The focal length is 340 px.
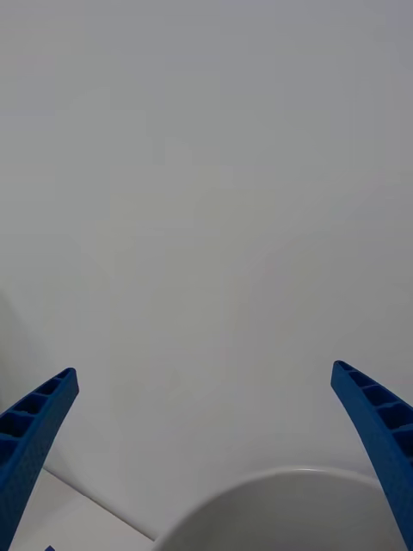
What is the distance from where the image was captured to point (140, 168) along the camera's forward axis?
0.294m

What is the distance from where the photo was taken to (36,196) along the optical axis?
407 mm

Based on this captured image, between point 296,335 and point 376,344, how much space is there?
54mm

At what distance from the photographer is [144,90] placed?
270 millimetres

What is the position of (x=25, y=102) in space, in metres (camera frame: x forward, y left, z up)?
(0.365, 0.197, 0.190)

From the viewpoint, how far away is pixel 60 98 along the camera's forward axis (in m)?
0.331

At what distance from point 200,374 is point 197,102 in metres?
0.236

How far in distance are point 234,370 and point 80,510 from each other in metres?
0.460

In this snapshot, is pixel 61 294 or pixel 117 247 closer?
pixel 117 247

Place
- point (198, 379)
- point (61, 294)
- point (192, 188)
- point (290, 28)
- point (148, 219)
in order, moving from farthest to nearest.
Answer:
1. point (61, 294)
2. point (198, 379)
3. point (148, 219)
4. point (192, 188)
5. point (290, 28)

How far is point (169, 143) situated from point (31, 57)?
0.200 m

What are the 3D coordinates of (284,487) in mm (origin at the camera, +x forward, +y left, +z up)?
(244, -58, -155)

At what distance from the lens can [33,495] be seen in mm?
607

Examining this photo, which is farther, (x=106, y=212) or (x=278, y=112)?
(x=106, y=212)

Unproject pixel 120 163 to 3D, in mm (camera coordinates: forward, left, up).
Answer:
(307, 77, 103)

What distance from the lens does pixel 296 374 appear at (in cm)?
25.9

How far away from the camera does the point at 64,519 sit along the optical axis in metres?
0.539

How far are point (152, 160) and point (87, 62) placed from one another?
112 mm

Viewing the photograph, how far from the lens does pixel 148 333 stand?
354 millimetres

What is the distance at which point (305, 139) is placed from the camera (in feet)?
0.689

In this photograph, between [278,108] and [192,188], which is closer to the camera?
[278,108]

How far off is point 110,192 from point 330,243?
8.36 inches

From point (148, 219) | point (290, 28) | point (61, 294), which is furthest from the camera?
point (61, 294)
